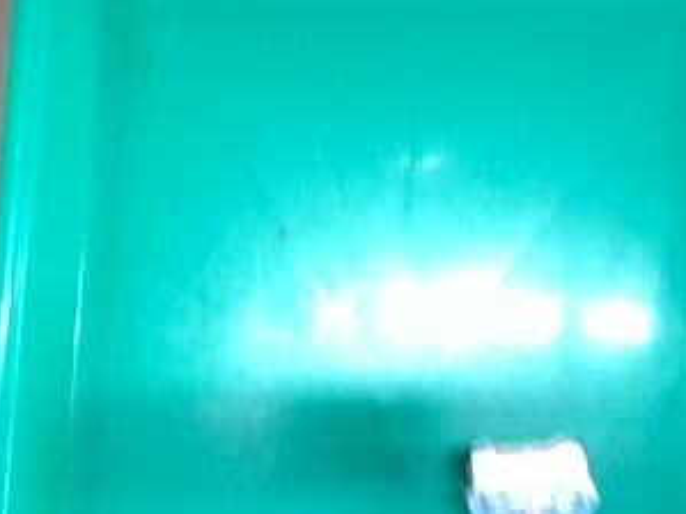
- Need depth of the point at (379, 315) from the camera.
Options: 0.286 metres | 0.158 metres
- 0.286 metres
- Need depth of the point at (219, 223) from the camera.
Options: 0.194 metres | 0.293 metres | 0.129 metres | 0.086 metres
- 0.293 metres
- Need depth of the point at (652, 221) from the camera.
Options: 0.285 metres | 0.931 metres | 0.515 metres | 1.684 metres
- 0.285 metres
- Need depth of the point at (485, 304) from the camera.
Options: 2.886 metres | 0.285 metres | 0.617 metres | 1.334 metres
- 0.285 metres
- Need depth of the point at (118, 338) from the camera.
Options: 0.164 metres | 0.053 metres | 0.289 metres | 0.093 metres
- 0.289 metres
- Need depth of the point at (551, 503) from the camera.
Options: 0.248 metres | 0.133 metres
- 0.248 metres
